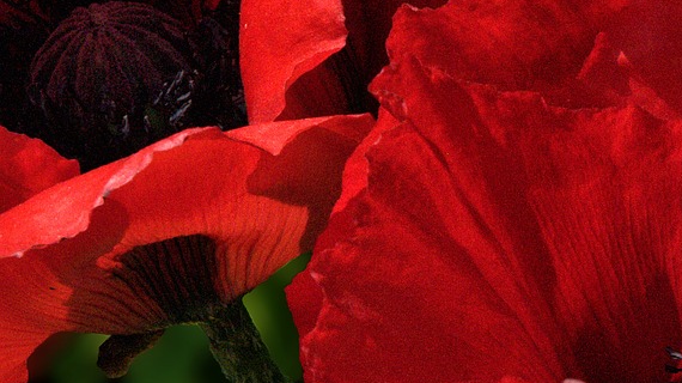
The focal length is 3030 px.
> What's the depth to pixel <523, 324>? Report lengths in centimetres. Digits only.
37.4
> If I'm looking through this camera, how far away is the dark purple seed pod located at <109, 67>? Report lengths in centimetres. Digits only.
41.8
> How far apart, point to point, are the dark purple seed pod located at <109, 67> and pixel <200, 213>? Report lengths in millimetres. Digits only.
45
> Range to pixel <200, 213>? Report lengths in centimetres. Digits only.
38.3
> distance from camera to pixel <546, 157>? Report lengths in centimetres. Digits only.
37.1
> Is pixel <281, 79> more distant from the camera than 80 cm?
no
